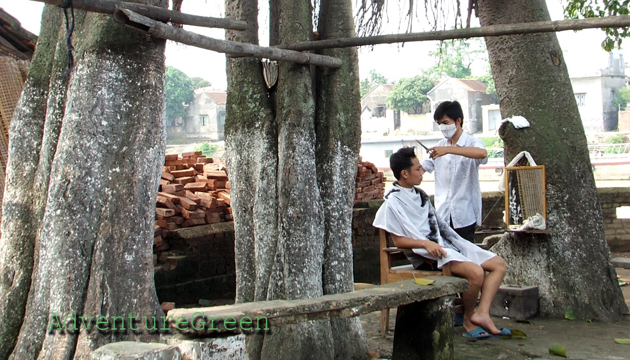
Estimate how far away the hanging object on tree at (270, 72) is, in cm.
499.6
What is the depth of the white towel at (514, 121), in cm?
629.7
